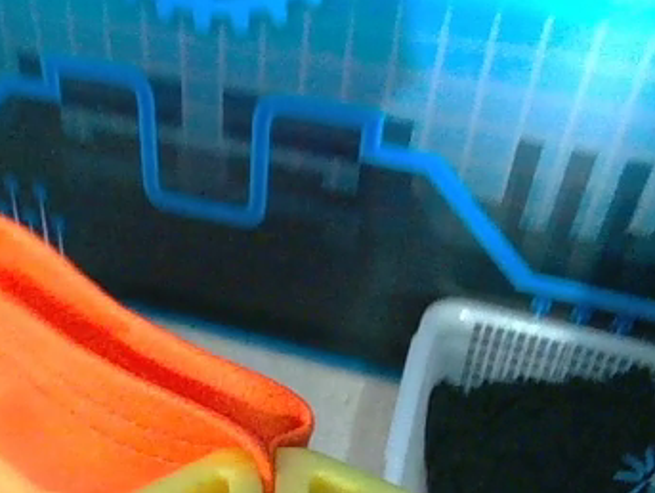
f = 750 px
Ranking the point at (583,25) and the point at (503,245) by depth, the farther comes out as the point at (503,245).
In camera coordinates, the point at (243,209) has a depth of 75 centimeters.
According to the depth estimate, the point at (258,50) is 64 centimeters from the camera.
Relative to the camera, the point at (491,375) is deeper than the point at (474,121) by 13 centimeters.
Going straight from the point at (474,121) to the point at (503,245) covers 13 centimeters.
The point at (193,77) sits 67 centimeters from the camera.
